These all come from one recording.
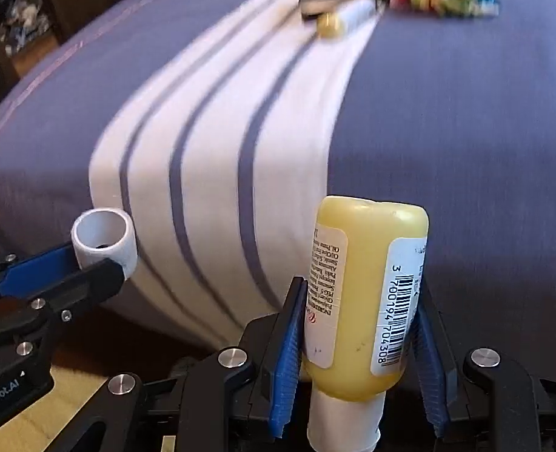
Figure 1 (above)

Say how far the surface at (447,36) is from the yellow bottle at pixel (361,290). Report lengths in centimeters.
21.9 centimeters
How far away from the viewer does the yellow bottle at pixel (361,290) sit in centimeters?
9.0 centimeters
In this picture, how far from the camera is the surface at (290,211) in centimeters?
19.5 centimeters
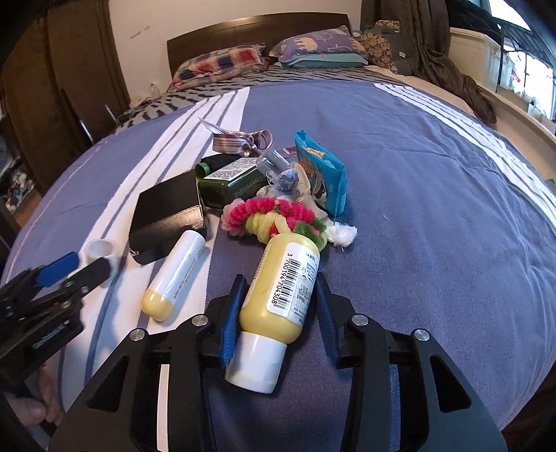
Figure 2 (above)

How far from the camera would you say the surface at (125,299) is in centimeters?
12.9 centimeters
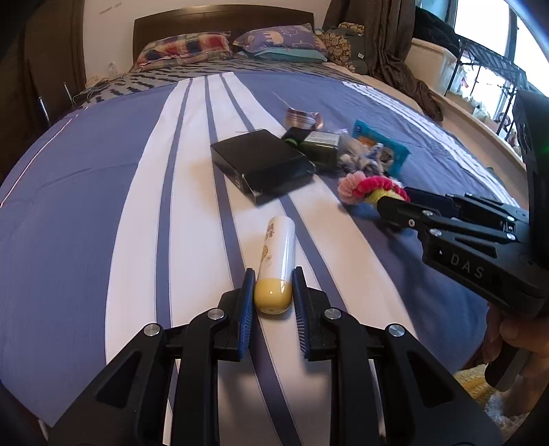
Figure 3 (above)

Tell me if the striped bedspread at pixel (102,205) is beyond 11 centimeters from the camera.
Yes
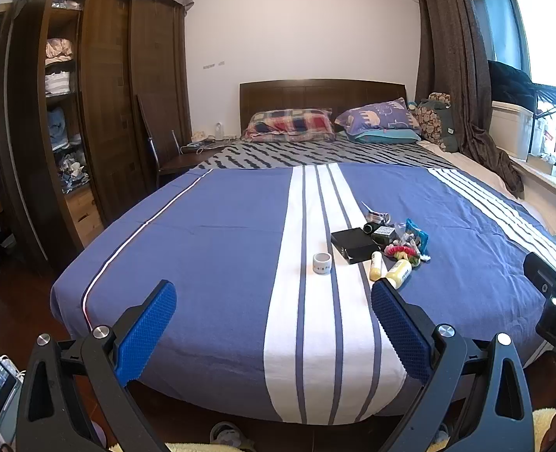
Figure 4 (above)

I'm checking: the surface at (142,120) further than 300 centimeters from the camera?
No
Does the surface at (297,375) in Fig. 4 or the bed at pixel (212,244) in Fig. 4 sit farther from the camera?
The bed at pixel (212,244) in Fig. 4
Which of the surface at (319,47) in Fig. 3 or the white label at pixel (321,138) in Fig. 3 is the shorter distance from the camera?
The white label at pixel (321,138) in Fig. 3
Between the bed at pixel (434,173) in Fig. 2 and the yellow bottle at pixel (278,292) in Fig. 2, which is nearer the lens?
The yellow bottle
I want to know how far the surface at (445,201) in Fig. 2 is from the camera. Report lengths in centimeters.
15.6 centimeters
